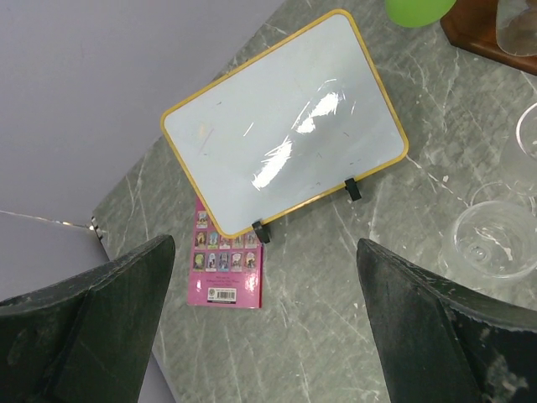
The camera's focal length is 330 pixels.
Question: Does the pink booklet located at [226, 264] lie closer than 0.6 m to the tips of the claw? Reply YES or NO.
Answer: YES

